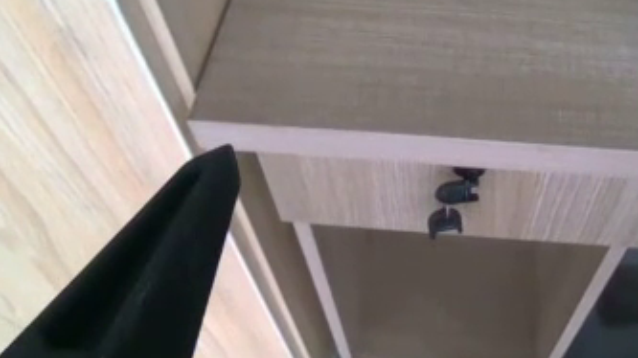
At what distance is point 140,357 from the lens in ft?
0.294

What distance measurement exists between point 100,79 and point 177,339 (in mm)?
304

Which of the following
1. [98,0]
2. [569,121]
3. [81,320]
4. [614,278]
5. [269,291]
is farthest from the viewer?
[614,278]

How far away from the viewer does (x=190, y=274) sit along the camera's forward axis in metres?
0.108

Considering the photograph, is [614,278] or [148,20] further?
[614,278]

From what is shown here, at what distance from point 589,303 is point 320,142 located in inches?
14.80

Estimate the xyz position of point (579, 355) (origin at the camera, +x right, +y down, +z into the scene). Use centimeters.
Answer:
(42.3, 28.9, 95.8)

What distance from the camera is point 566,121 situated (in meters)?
0.361

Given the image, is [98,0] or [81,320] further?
[98,0]

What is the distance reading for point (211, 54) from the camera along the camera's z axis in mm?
420

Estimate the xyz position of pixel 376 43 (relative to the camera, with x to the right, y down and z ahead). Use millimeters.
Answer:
(39, -89, 413)

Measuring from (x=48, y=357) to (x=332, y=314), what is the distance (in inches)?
25.67

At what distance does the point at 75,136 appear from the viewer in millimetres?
432

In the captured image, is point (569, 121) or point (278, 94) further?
point (278, 94)

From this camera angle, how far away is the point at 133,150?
1.431 ft

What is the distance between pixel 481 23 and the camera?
1.359ft

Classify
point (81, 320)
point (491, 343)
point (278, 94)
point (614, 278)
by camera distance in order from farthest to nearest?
point (614, 278) → point (491, 343) → point (278, 94) → point (81, 320)

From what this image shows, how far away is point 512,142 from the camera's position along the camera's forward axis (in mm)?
357

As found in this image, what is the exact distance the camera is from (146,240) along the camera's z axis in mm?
104

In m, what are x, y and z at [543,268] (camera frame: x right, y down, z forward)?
(0.307, 0.125, 0.820)

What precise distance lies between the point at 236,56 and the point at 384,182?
0.424 feet

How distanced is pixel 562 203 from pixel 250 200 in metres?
0.245

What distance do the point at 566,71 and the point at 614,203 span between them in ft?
0.348
